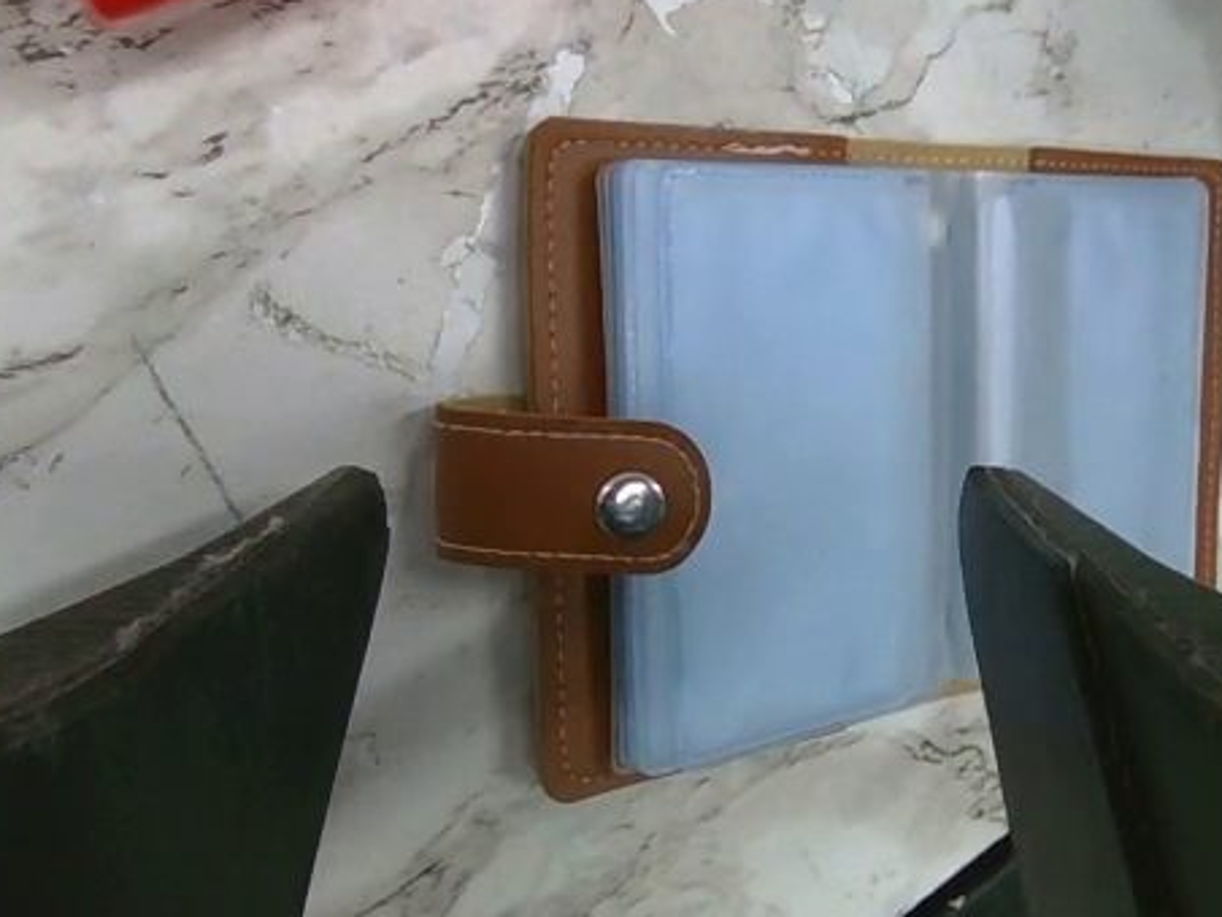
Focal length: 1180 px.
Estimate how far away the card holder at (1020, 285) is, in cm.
19.9
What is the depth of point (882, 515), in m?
0.202
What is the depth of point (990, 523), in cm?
13.5
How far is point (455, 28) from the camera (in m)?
0.170
